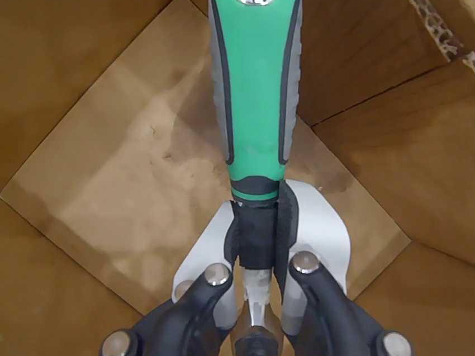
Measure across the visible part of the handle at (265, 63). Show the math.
True span ≈ 2.8 cm
Edges: (212, 65), (298, 62)
Apparent span = √((298 - 212)² + (65 - 62)²) = 86 px
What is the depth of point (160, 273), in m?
0.23
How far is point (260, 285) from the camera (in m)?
0.12
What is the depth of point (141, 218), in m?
0.22
